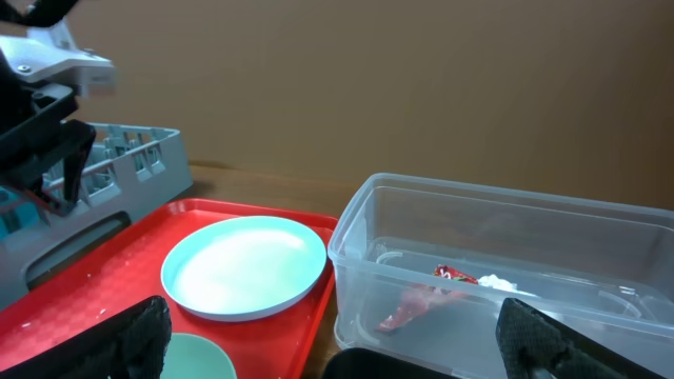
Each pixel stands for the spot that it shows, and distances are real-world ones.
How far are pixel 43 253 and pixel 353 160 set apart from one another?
1.487ft

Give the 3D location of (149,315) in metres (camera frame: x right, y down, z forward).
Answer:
(-0.046, 0.032, 0.084)

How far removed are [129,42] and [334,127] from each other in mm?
435

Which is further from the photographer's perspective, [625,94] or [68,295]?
[625,94]

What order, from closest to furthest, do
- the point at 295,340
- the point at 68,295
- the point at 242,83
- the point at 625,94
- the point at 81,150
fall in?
the point at 81,150
the point at 295,340
the point at 68,295
the point at 625,94
the point at 242,83

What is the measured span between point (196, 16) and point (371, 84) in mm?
332

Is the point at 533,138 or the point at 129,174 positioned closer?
the point at 129,174

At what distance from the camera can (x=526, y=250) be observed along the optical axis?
1.266 feet

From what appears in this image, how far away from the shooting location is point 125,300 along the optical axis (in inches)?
13.94

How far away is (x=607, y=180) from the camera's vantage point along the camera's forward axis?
521 mm

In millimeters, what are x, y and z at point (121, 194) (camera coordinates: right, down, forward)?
(-296, 8, 473)

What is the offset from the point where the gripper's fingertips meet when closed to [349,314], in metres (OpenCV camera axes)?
(0.014, 0.080, 0.217)

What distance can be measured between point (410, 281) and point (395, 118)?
1.237ft

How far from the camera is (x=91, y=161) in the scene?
23.77 inches

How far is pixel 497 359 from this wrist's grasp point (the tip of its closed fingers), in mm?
219

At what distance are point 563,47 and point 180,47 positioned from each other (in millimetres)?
626

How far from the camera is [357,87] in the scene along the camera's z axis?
56.8cm

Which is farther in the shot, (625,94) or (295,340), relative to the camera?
(625,94)

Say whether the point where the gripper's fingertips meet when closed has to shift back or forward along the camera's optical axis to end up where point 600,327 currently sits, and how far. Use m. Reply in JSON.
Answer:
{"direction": "forward", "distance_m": 0.117}

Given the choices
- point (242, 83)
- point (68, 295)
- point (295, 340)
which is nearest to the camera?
point (295, 340)

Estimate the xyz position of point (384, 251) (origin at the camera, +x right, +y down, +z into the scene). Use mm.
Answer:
(64, 79, 428)

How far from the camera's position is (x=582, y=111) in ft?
1.614

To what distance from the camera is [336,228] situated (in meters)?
0.305

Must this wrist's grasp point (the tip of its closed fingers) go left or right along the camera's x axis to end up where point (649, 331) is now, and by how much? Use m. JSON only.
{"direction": "right", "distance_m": 0.189}

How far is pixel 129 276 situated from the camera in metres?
0.389

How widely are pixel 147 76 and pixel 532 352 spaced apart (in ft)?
2.527

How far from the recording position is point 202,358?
252 mm
